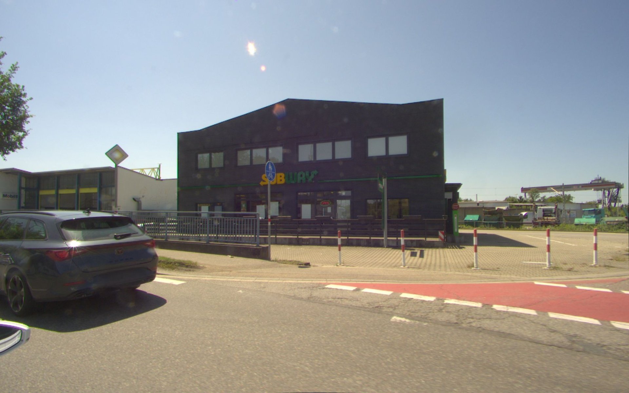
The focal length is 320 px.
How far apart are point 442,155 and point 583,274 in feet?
32.8

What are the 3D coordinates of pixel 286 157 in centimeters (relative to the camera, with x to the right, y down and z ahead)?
(-180, -273, 2023)

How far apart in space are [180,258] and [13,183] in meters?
38.7

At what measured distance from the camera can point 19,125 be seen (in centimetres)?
1528

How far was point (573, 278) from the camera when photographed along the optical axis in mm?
7383

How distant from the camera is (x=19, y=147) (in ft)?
50.2

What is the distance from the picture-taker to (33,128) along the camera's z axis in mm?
15437

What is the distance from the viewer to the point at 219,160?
22.2 meters

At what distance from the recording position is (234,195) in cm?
2156

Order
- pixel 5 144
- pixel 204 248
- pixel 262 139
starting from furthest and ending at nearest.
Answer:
pixel 262 139, pixel 5 144, pixel 204 248

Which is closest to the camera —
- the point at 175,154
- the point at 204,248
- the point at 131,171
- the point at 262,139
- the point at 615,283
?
the point at 615,283

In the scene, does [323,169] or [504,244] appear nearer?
[504,244]

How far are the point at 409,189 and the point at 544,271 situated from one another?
9676 mm

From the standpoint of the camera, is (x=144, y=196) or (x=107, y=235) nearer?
(x=107, y=235)

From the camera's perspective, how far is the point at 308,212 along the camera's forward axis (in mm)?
19766

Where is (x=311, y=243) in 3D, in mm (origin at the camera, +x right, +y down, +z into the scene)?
(-189, 2006, 16342)

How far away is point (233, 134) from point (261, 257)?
1388cm

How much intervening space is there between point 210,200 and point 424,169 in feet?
46.3

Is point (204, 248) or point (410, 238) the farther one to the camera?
point (410, 238)

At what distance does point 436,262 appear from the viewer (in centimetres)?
1005

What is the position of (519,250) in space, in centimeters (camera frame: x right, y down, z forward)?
(849, 190, 1333)

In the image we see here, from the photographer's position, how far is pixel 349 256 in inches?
477

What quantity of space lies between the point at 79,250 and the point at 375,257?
30.7 ft
